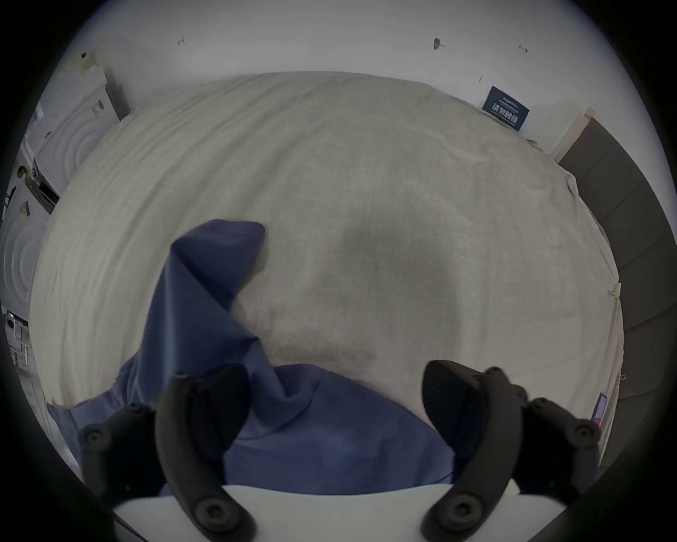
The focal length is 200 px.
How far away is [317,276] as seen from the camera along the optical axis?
0.470 feet

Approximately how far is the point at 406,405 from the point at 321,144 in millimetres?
265

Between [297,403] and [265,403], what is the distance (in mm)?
19

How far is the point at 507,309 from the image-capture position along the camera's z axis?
0.460 ft

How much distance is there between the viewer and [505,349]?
0.416 ft

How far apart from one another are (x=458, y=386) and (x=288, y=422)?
97mm

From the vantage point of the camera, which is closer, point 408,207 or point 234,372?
point 234,372

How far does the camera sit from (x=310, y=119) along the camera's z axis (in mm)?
232

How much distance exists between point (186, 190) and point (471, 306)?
305 millimetres

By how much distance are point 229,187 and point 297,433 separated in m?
0.22

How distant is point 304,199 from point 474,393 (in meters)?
0.18

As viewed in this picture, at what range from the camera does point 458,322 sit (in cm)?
13.5

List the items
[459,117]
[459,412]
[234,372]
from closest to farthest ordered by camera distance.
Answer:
[459,412] < [234,372] < [459,117]

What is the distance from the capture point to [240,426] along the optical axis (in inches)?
2.87

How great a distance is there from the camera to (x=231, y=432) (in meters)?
0.06

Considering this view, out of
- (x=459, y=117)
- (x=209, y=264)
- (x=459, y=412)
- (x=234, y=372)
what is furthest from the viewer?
(x=459, y=117)

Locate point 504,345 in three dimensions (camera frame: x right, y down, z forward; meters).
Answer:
(0.144, 0.065, 0.128)

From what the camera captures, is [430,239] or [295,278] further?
[430,239]

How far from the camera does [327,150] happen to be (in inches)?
7.90

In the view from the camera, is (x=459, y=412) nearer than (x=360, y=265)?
Yes

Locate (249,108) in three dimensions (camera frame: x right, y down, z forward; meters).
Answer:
(-0.156, -0.287, 0.253)

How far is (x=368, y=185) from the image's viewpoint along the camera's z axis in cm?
18.1

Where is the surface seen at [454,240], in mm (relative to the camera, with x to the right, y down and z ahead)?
(106, -29, 164)
